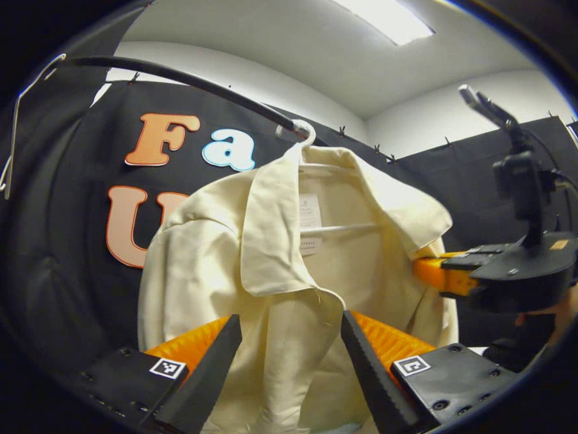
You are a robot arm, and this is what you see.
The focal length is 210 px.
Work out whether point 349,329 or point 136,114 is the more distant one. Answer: Point 136,114.
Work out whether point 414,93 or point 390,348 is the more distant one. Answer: Point 414,93.
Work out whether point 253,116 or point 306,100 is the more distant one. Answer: Point 306,100.
